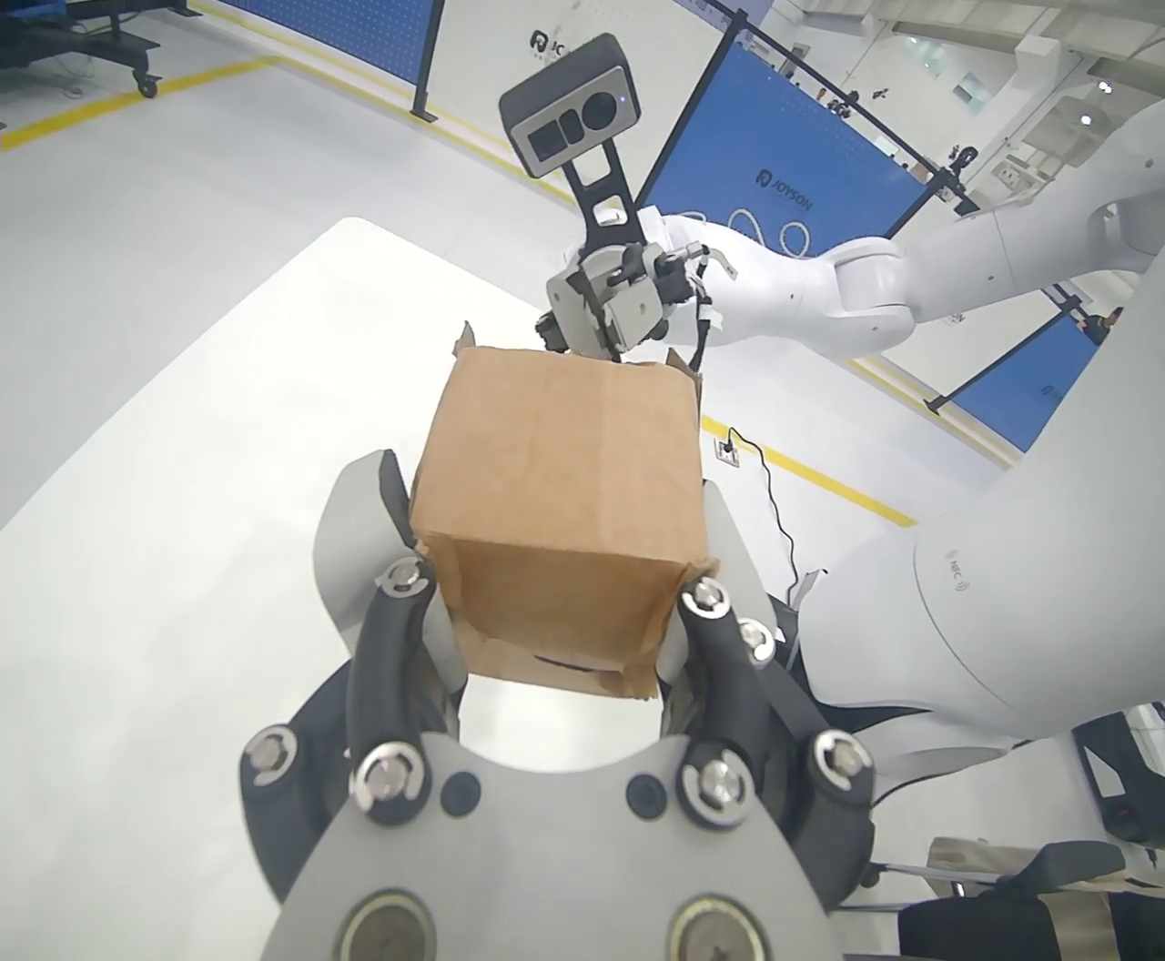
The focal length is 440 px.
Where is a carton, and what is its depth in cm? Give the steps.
Position in the image: (561, 462)
Opposite edges: (410, 506), (706, 537)
Size in the image = sqrt((706 - 410)**2 + (537 - 506)**2) = 298 px
Actual size ~ 6.8 cm
Depth = focal length * actual size / size in the image = 440 * 6.8 / 298 = 10.0 cm
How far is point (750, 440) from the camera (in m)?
2.019
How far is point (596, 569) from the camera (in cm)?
10.0
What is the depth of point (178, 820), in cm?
23.9
